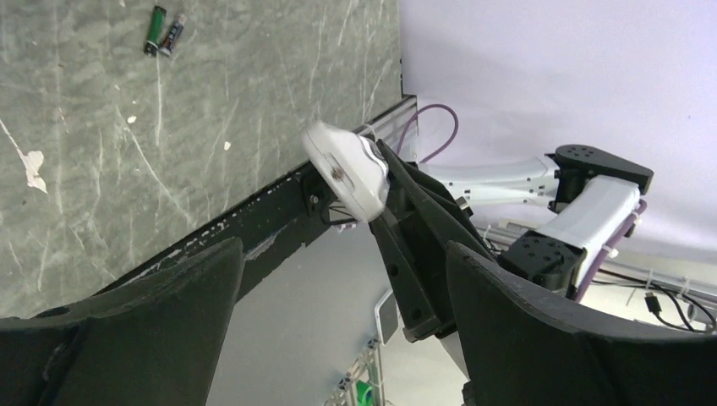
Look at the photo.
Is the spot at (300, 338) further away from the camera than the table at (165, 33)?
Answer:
Yes
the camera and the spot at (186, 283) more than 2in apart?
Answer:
Yes
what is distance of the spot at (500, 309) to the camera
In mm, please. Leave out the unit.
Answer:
92
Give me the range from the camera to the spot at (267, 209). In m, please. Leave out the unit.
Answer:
0.493
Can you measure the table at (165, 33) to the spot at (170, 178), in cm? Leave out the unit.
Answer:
13.6
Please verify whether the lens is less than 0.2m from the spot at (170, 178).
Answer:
No
